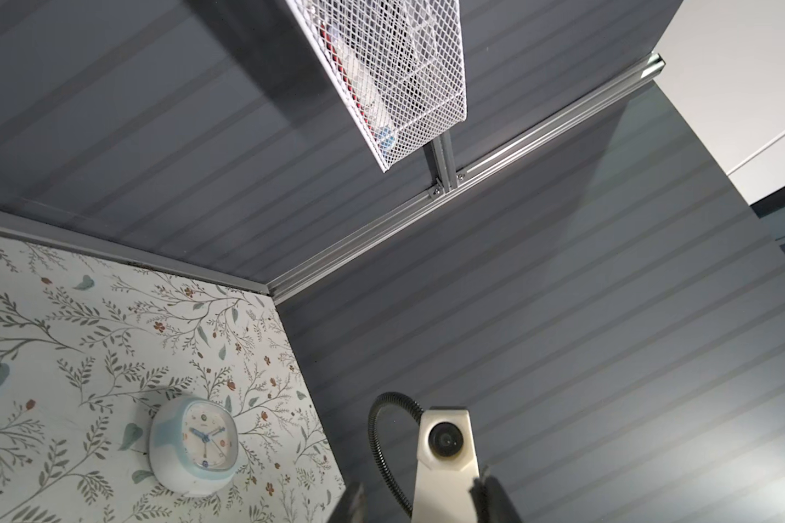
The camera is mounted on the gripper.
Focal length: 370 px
**Question:** How far does the small clock lie from the point of view of this shot?
**Answer:** 0.415m.

**Question:** From this photo, how wide is the small clock?
**Answer:** 0.098m.

